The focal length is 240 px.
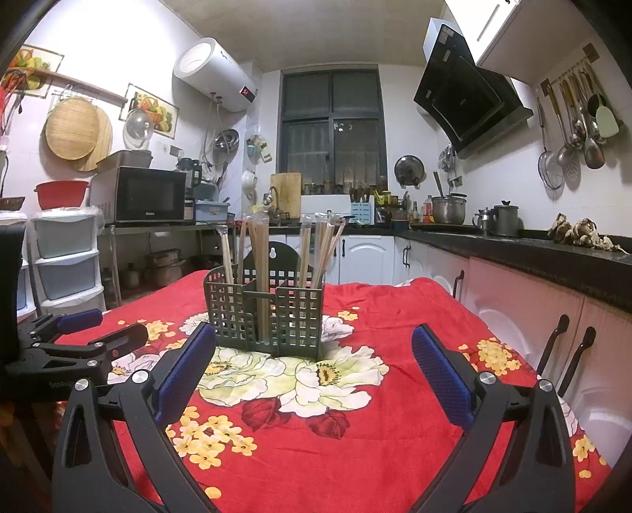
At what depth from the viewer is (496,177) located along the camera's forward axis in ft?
3.536

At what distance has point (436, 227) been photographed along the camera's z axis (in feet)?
4.025

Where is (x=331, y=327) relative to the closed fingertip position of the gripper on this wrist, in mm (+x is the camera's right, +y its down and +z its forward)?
(30, 88, 296)

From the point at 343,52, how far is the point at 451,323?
2.887m

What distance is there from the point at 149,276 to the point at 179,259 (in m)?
0.221

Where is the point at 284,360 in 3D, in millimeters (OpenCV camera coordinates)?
(-42, 142, 316)

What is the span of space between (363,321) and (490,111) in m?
1.282

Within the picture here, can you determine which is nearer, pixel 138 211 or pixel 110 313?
pixel 110 313

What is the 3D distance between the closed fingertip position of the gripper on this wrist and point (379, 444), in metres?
0.147

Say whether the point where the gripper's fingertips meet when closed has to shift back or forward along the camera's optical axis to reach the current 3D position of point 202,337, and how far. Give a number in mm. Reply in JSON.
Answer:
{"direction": "back", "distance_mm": 34}

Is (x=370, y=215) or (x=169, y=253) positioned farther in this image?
(x=370, y=215)

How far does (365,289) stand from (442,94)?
139.6cm

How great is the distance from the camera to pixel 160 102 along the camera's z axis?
4.142 ft

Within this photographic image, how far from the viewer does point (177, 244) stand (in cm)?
172.2

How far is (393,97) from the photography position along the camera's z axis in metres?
2.094

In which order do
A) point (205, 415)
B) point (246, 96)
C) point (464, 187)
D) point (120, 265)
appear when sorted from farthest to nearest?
1. point (246, 96)
2. point (464, 187)
3. point (120, 265)
4. point (205, 415)

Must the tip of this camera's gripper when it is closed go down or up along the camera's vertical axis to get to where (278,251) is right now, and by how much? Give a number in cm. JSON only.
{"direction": "up", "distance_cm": 4.9}

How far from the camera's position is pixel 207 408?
0.205 m

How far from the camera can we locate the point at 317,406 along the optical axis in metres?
0.226

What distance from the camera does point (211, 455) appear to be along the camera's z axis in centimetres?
14.3

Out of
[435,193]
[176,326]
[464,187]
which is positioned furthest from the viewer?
[435,193]

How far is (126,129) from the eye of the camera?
1029mm

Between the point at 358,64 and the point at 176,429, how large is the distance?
3.205m

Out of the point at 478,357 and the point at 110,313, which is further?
the point at 110,313

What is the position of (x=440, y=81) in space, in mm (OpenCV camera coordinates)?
(765, -1074, 1021)

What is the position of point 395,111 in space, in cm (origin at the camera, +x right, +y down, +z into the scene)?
(85.8, -155.0, 211.3)

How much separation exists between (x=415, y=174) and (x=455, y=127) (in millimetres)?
840
